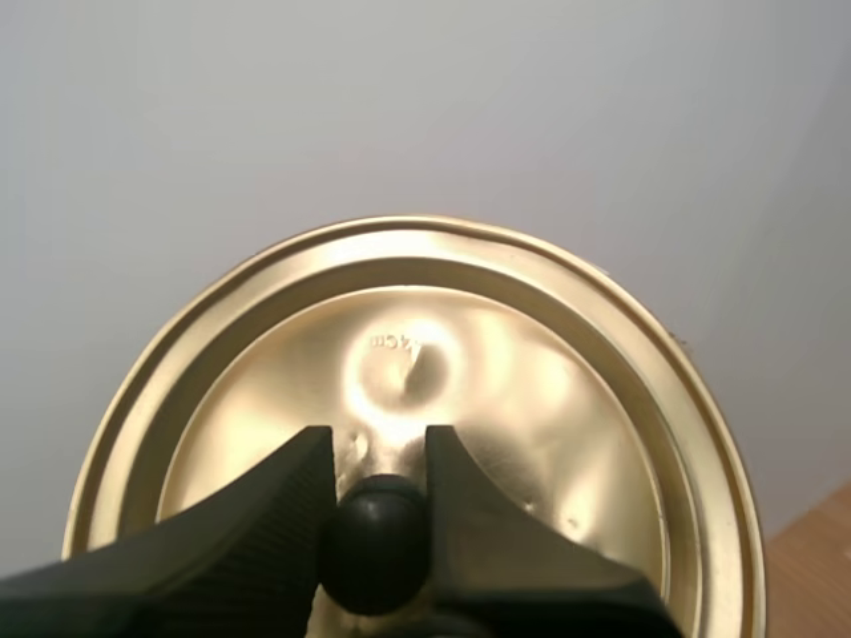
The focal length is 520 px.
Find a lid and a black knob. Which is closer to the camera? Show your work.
Lid: pixel (379, 328), depth ≈ 14.6 cm
Black knob: pixel (374, 541), depth ≈ 11.5 cm
Comparison: 11.5 < 14.6
Closer: black knob
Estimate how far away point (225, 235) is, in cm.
30.1
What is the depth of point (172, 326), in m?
0.141
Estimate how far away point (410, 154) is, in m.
0.316
